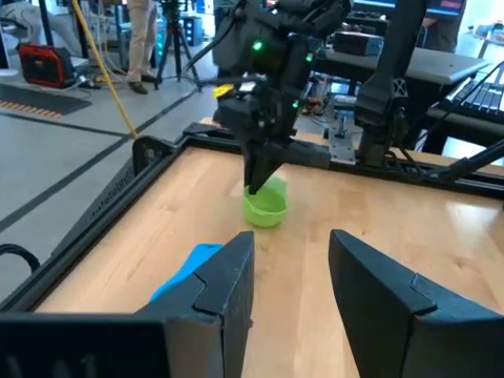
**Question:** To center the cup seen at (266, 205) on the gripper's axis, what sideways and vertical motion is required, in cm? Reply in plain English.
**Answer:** The gripper should go 0.4 cm left and 13.1 cm down.

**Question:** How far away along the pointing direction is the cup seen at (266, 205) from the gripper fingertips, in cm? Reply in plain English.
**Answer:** 36.2 cm more.

